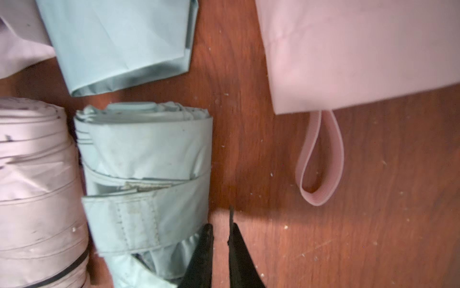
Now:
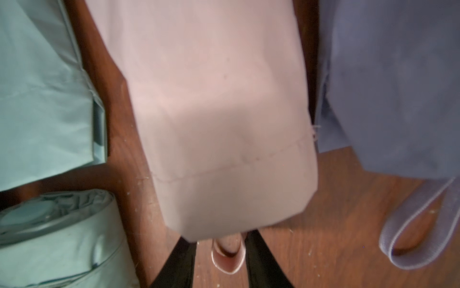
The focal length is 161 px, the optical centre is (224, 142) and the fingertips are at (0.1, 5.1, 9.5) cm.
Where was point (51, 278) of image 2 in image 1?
[154, 176]
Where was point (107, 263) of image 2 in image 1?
[201, 180]
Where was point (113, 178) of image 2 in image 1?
[188, 95]
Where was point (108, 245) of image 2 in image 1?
[205, 161]
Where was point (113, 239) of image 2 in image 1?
[208, 157]
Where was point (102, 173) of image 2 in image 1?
[181, 87]
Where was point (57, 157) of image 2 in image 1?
[152, 45]
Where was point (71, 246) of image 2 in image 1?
[182, 145]
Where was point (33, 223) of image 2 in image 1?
[146, 112]
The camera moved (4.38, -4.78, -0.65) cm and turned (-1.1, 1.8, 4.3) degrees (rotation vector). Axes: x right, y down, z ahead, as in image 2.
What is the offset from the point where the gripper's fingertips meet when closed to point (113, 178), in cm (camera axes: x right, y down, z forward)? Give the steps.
Match in image 1: (188, 95)
Lens distortion: small
With the camera's turn undone = (188, 95) rotated by (1.1, -1.8, -4.3) degrees = (179, 94)
Shift in y = 94 - 178 = -84 px
Pixels from centre = 94 - 142 = -48 px
Depth = (focal length × move down - pixels from centre × move ahead) / shift = (161 × (-4.78) - (-48) × (-0.65)) / (-84) = (-769.58 - 31.2) / (-84) = -800.78 / (-84) = 9.5 cm
Right of the camera = (x - centre x) × depth / focal length = (113 - 224) × 9.5 / 161 = -6.5 cm
Down from the camera = (y - centre y) × depth / focal length = (178 - 142) × 9.5 / 161 = 2.1 cm
From the fingertips = (right, down, depth) - fingertips = (-6.5, 2.1, 9.5) - (0.1, 5.1, 9.5) = (-6.6, -3.0, 0.0) cm
Between the fingers? no
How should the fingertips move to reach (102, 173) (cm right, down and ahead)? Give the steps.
Match in image 1: (181, 87)
Lens distortion: small
With the camera's turn undone = (181, 87) rotated by (1.1, -1.8, -4.3) degrees = (171, 87)
Shift in y = 87 - 173 = -86 px
Pixels from centre = 87 - 142 = -55 px
Depth = (focal length × move down - pixels from centre × move ahead) / shift = (161 × (-4.78) - (-55) × (-0.65)) / (-86) = (-769.58 - 35.75) / (-86) = -805.33 / (-86) = 9.4 cm
Right of the camera = (x - centre x) × depth / focal length = (102 - 224) × 9.4 / 161 = -7.1 cm
Down from the camera = (y - centre y) × depth / focal length = (173 - 142) × 9.4 / 161 = 1.8 cm
From the fingertips = (right, down, depth) - fingertips = (-7.1, 1.8, 9.4) - (0.1, 5.1, 9.5) = (-7.2, -3.3, -0.1) cm
Between the fingers? no
